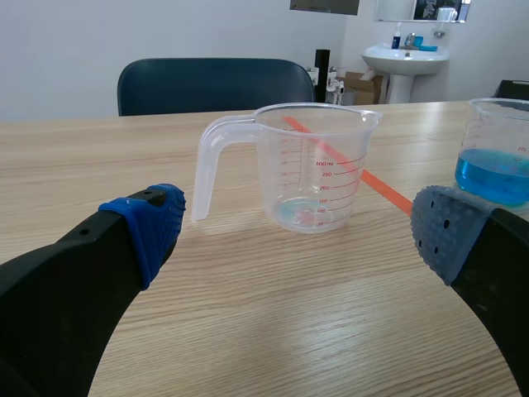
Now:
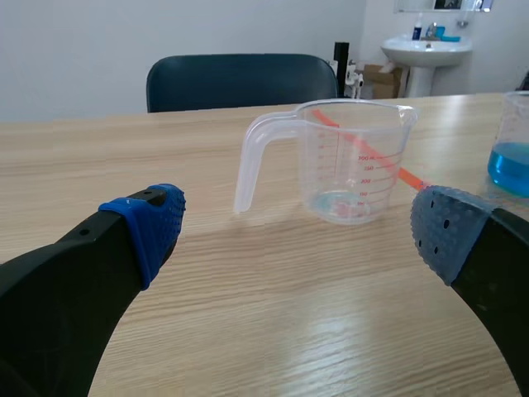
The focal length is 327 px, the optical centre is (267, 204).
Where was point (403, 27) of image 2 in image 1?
[383, 36]
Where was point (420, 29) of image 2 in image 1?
[399, 38]
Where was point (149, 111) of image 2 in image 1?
[120, 114]
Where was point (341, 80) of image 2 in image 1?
[322, 87]
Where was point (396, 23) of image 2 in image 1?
[376, 32]
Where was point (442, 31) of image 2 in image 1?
[420, 40]
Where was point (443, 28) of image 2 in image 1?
[421, 38]
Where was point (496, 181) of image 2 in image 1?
[462, 187]
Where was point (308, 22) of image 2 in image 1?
[290, 29]
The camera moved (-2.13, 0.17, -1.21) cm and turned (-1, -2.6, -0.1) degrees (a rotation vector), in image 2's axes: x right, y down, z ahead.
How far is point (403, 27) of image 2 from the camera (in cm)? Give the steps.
Same point in image 1: (383, 36)
Lens distortion: small
With the camera's turn undone = (383, 36) rotated by (1, 2.6, 0.1) degrees = (401, 26)
Disparity in x = 401 − 403 = -2 px, too small to triangulate
Depth ≈ 236.0 cm
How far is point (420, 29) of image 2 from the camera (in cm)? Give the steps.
Same point in image 1: (399, 38)
Lens distortion: small
With the camera's turn undone = (399, 38) rotated by (1, 2.6, 0.1) degrees = (418, 28)
Disparity in x = 418 − 420 = -2 px, too small to triangulate
Depth ≈ 230.7 cm
